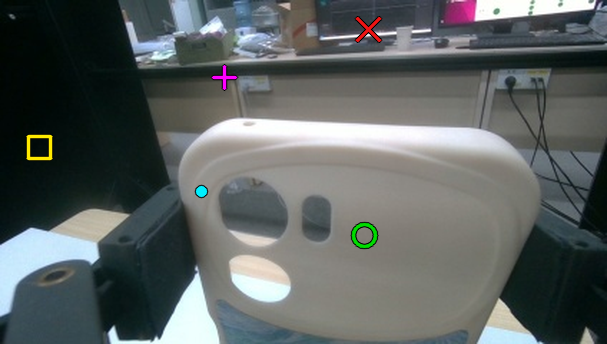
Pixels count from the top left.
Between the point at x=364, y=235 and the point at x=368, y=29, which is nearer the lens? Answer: point at x=364, y=235
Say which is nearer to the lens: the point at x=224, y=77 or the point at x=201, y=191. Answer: point at x=201, y=191
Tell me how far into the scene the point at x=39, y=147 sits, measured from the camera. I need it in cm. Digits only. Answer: 120
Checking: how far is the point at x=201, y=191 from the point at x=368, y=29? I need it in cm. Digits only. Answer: 179
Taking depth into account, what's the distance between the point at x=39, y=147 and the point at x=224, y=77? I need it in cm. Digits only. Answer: 86
